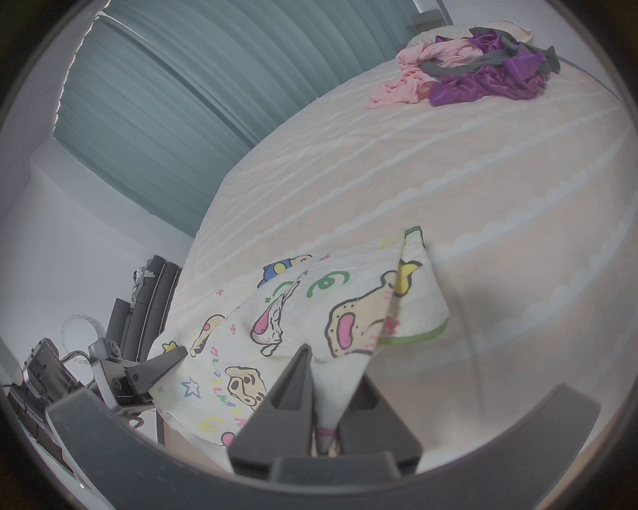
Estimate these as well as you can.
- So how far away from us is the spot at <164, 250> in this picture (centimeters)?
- About 165.3 cm.
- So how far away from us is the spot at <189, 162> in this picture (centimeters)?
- About 129.7 cm.
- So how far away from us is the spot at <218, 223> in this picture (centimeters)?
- About 57.1 cm.
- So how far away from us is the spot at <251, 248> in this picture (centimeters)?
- About 31.9 cm.
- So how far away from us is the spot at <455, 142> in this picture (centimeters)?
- About 16.0 cm.
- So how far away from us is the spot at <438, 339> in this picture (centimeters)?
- About 10.1 cm.
